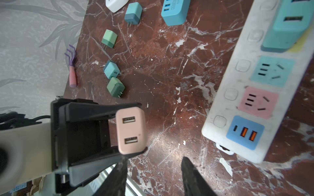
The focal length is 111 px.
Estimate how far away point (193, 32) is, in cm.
24.1
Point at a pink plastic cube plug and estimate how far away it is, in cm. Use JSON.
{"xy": [131, 131], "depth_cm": 10.6}
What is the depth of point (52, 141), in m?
0.127
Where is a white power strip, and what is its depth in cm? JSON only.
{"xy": [221, 108], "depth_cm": 17.3}
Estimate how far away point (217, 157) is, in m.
0.193
